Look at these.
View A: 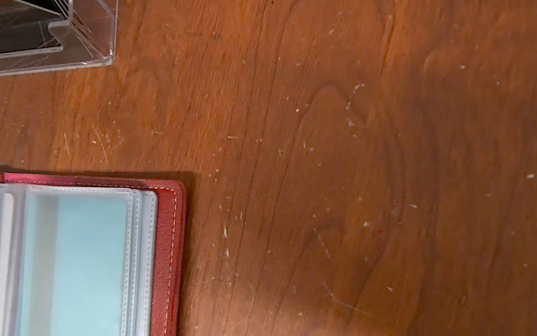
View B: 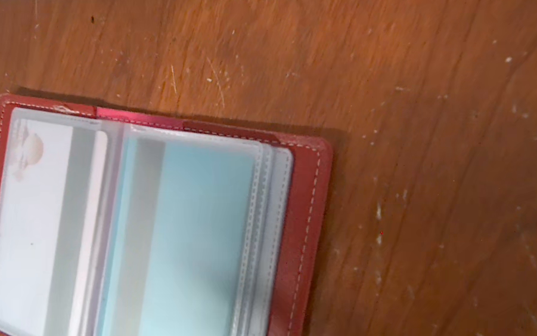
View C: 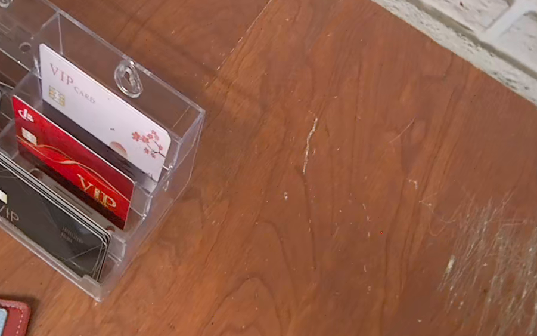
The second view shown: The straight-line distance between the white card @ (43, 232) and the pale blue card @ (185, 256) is 0.071 meters.
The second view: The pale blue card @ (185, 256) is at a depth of 0.141 meters.
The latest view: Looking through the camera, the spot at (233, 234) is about 0.300 meters away.
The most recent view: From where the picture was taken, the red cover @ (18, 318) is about 0.234 meters away.
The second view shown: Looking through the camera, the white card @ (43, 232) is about 0.164 meters away.
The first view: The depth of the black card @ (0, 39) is 0.175 meters.
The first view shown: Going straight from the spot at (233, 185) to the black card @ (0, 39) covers 0.126 meters.
